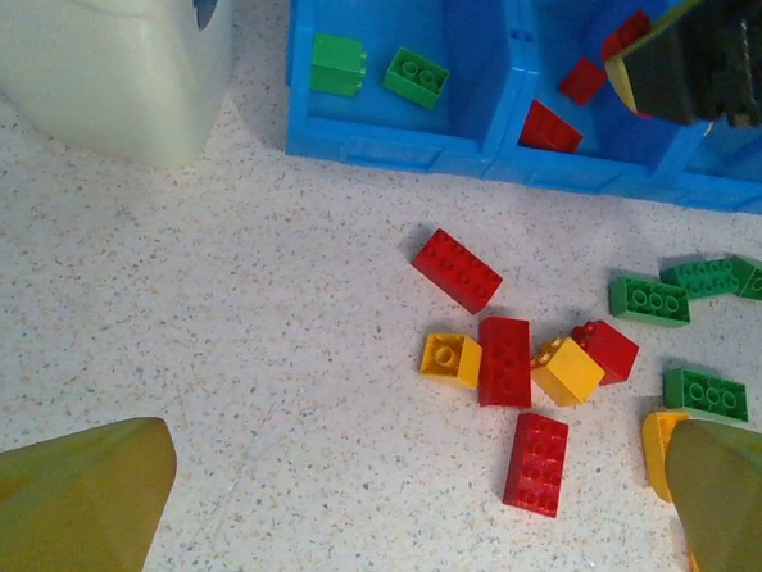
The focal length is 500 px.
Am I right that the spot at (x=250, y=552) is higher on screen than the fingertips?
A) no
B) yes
A
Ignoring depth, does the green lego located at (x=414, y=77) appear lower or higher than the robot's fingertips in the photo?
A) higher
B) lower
A
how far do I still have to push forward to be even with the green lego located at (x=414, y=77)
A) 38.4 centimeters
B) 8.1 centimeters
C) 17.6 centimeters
A
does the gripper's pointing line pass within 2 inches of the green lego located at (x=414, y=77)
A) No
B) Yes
B
